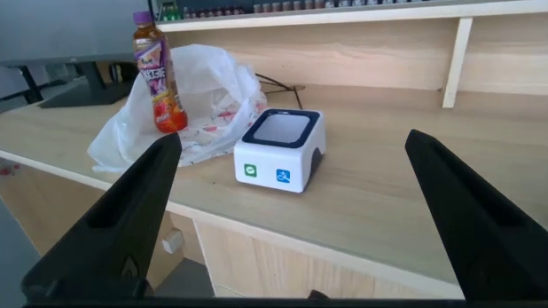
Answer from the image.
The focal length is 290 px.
Query: hey which is further back, the spot at pixel <543, 76> or the spot at pixel <335, 69>
Result: Of the spot at pixel <543, 76> and the spot at pixel <335, 69>, the more remote from the camera is the spot at pixel <335, 69>.
Query: For the spot at pixel <268, 37> and the spot at pixel <379, 202>, which is farther from the camera?
Result: Out of the spot at pixel <268, 37> and the spot at pixel <379, 202>, the one further from the camera is the spot at pixel <268, 37>.
Query: Looking at this photo, is the spot at pixel <239, 106> farther from the camera than the spot at pixel <20, 59>? Answer yes or no.
Result: no
Query: What's the 3D distance the spot at pixel <239, 106> to the spot at pixel <379, 202> in inches? A rough figure will do.
Result: Measured in 3D, the distance from the spot at pixel <239, 106> to the spot at pixel <379, 202> is 16 inches.
Query: Measure the straight-line distance from the spot at pixel <20, 59> to the spot at pixel <335, 69>. Answer in inches. A rough figure will do.
Result: The real-world distance between the spot at pixel <20, 59> and the spot at pixel <335, 69> is approximately 36 inches.
Query: Need depth of the spot at pixel <381, 182> from the camera. Answer in inches. A rough figure will do.
Result: In camera coordinates, the spot at pixel <381, 182> has a depth of 15 inches.
